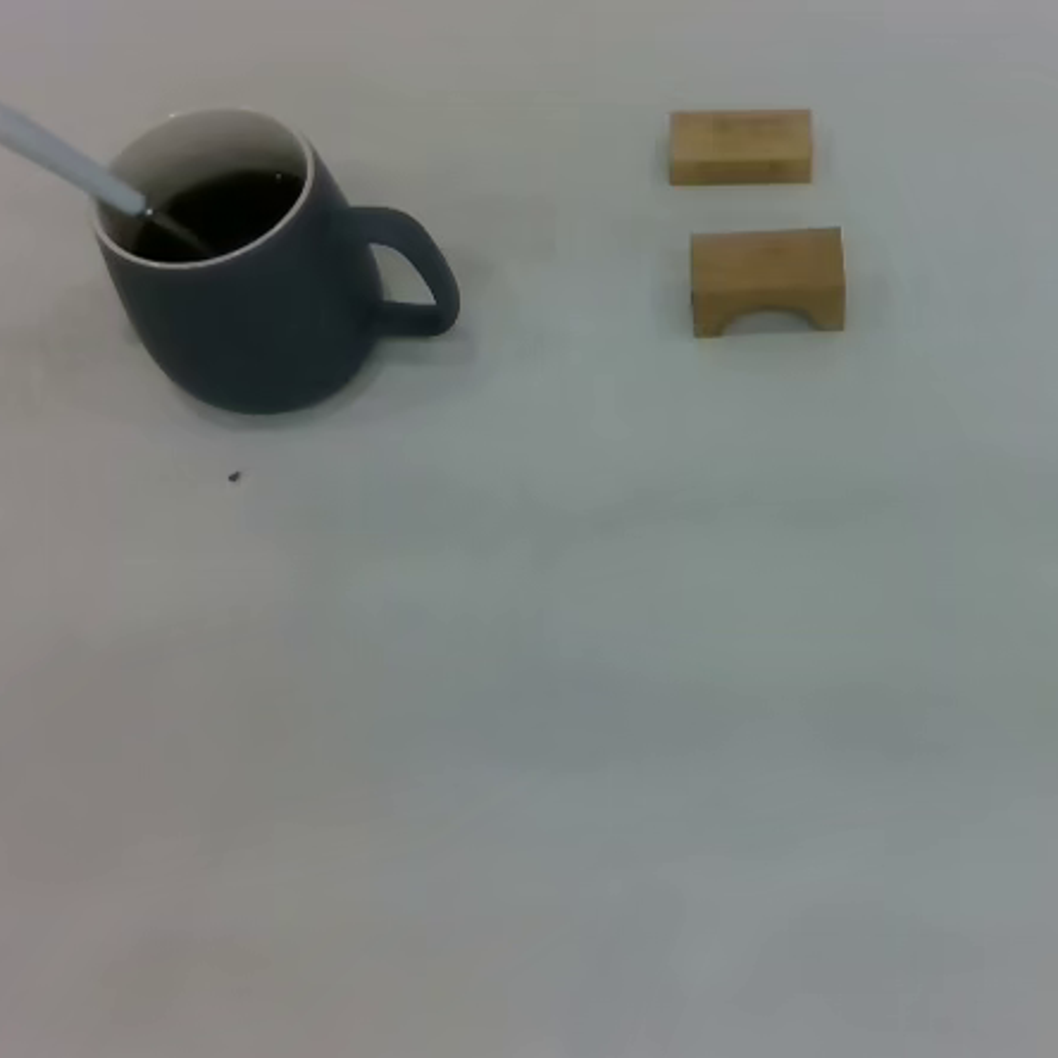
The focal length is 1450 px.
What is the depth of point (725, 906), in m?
0.467
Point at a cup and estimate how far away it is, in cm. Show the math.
Pixel: (263, 327)
Endpoints: (132, 323), (346, 203)
Apparent size = sqrt((346 - 132)^2 + (323 - 203)^2) = 245 px
Actual size: about 8.8 cm
Distance from the camera = focal length * actual size / apparent size = 1450 * 8.8 / 245 = 52.1 cm
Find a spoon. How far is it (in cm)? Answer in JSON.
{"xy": [94, 177], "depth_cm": 50.7}
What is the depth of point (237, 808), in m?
0.485
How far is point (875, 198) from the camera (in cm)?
61.6
